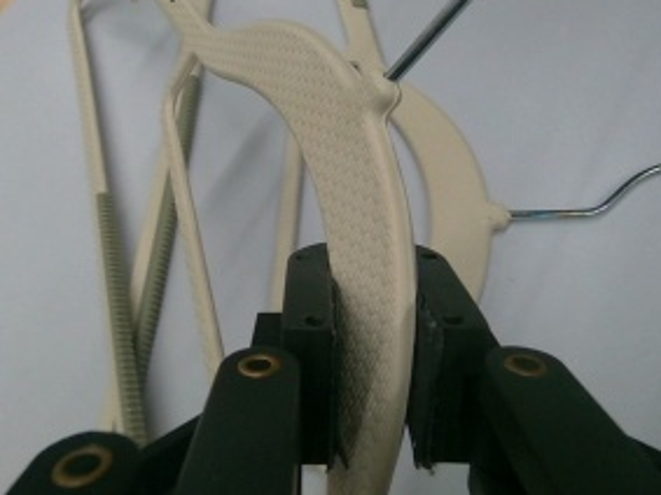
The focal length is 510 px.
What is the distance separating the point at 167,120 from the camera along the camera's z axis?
210 millimetres

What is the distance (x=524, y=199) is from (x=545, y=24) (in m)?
0.07

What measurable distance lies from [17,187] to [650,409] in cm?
24.6

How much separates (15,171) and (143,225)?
8.0 cm

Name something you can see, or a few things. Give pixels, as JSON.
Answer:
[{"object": "cream plastic hanger", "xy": [351, 176]}]

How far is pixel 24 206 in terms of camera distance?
212mm

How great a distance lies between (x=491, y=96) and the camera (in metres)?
0.18

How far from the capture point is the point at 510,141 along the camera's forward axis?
17.5 cm

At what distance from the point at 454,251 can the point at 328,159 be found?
84 mm

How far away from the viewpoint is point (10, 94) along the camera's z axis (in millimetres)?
244

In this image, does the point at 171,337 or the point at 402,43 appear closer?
the point at 171,337

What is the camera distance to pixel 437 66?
0.20 metres

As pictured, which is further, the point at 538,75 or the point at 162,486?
the point at 538,75

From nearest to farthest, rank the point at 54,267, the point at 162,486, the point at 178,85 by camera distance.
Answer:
the point at 162,486 → the point at 54,267 → the point at 178,85

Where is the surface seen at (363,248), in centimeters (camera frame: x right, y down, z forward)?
(0.5, 0.0, 8.5)

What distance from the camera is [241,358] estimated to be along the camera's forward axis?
72 mm

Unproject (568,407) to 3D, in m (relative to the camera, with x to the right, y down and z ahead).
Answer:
(0.029, 0.020, 0.063)

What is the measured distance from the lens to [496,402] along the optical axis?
67 mm
